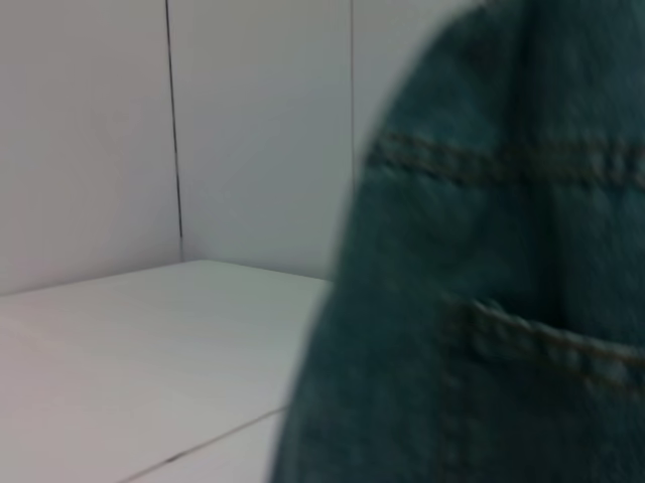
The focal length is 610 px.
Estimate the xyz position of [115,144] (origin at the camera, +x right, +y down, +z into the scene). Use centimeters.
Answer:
(-33.8, -17.0, 104.3)

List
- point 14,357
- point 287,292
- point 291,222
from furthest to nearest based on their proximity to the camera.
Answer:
point 291,222, point 287,292, point 14,357

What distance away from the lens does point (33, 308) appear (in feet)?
2.751

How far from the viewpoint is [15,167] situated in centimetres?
91.3

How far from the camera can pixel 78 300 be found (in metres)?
0.877

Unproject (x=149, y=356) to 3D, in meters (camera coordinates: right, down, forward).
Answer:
(-0.169, 0.115, 0.629)

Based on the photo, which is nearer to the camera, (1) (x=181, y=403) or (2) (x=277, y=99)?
(1) (x=181, y=403)

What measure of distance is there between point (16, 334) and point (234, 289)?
29.9 centimetres

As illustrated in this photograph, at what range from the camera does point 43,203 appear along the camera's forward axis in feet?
3.124

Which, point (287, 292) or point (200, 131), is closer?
point (287, 292)

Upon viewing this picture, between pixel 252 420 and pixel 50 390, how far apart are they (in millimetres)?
199

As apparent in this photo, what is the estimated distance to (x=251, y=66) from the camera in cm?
101.9

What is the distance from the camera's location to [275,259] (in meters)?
1.054

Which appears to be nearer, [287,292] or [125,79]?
[287,292]

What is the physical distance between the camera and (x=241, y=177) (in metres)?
1.073

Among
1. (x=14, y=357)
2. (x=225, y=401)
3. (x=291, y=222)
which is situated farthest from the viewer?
(x=291, y=222)

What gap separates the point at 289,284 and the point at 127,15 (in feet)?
1.738

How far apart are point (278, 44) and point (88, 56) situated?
11.99 inches

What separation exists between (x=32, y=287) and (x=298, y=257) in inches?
16.29

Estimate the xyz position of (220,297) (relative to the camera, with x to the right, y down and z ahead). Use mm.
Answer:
(-135, 74, 866)

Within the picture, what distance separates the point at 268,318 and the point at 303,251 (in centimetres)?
27.4

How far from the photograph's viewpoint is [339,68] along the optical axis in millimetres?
920

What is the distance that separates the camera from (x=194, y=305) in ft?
2.710
